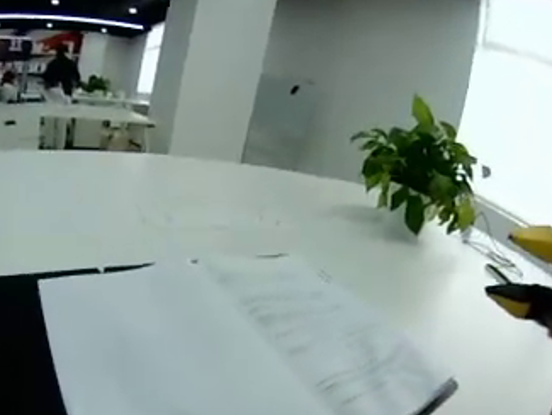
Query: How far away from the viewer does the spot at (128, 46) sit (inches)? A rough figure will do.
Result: 247 inches.
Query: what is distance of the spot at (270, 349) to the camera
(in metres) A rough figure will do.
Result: 0.31 metres.
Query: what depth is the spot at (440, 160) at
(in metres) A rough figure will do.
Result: 0.91 metres.
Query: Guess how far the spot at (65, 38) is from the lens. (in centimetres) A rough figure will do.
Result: 553 centimetres.
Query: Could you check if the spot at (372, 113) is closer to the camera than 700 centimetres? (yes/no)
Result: Yes.
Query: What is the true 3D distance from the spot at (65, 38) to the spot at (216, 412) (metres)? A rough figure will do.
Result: 7.45 metres.
